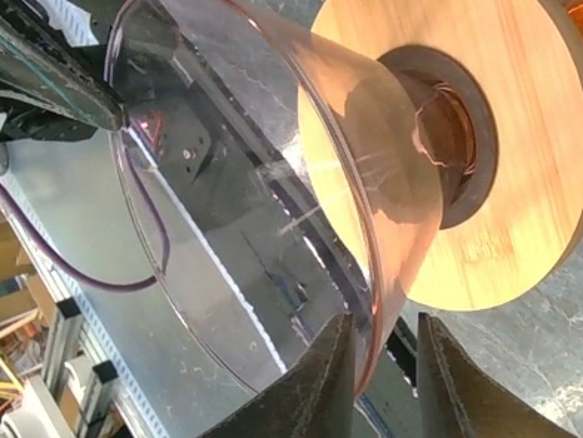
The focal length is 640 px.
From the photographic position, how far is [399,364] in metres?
0.465

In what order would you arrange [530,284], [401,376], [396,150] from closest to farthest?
[396,150] → [530,284] → [401,376]

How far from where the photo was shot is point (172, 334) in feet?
2.436

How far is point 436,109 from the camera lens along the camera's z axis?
0.193m

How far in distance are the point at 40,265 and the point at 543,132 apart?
971 millimetres

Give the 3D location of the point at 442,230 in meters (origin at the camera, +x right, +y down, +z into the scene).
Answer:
(0.051, 0.004, 0.210)

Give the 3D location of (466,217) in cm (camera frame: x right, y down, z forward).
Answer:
(5.7, -0.1, 20.2)

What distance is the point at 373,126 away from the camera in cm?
15.3

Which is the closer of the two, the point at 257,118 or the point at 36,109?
the point at 257,118

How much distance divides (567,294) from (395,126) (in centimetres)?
22.3

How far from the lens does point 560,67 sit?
6.47 inches

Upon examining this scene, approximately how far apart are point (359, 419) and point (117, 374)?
1.635 ft

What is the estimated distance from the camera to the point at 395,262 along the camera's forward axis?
0.505 ft

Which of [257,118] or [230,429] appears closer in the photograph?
[230,429]

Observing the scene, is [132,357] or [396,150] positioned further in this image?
[132,357]

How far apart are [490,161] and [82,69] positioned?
11.6 centimetres

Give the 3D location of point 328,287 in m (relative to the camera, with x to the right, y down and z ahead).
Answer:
(0.012, 0.020, 0.190)

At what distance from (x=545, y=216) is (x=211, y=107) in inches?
4.00

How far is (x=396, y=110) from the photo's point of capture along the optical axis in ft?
0.563

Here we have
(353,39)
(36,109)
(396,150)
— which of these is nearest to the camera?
(396,150)

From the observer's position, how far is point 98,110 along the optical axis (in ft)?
0.613

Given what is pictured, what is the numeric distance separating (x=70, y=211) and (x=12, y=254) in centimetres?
266.1

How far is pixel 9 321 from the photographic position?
3346 mm
